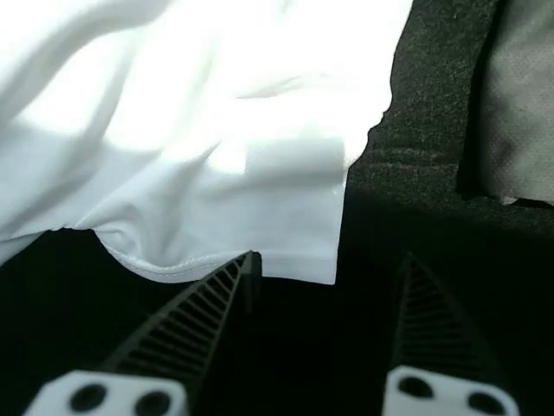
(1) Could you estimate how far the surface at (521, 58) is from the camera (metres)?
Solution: 0.150m or so.
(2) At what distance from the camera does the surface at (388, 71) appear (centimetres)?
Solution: Somewhere near 16.1cm.
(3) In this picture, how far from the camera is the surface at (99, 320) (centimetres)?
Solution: The depth is 22.2cm.
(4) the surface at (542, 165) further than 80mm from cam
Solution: yes
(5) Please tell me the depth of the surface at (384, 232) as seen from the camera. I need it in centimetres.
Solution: Roughly 19.4cm from the viewpoint.
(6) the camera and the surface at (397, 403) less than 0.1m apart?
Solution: yes
